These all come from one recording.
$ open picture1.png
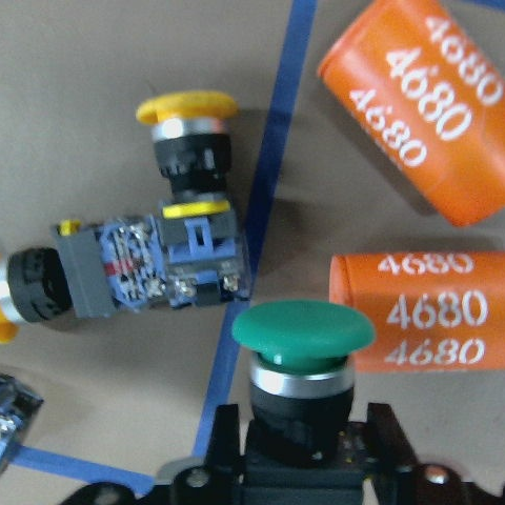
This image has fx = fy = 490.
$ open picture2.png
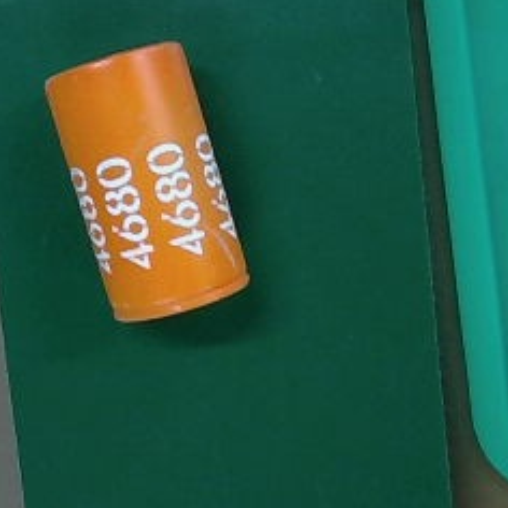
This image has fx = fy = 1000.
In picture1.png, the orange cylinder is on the right.
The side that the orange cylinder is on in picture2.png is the left.
